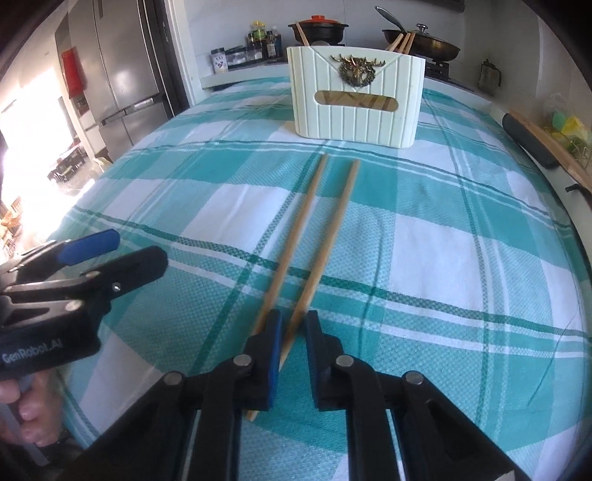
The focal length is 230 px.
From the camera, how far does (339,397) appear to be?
0.065 meters

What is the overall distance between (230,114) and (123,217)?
0.289 m

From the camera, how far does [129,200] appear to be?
0.231 meters

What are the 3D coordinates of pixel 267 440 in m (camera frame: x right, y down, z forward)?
(-0.013, 0.093, 0.087)

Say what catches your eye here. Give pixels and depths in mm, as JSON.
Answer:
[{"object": "checked cloth", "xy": [463, 259], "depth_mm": 139}, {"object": "cream holder", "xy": [357, 98], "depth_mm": 205}]

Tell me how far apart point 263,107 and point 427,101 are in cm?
40.6

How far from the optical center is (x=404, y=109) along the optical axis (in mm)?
197

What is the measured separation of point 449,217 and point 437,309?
9.5 centimetres

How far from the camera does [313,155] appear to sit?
0.232 metres

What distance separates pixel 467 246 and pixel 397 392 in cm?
14.5

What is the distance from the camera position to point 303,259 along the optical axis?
15.2 centimetres

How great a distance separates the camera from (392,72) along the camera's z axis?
0.165m

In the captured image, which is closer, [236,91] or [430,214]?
[430,214]

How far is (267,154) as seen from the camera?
245 mm

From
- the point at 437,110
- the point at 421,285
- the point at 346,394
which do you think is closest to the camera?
the point at 346,394

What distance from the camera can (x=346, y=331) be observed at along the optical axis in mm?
120

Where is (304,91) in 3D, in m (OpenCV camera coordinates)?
(0.014, -0.191, 0.214)

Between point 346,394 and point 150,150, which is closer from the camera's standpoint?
point 346,394
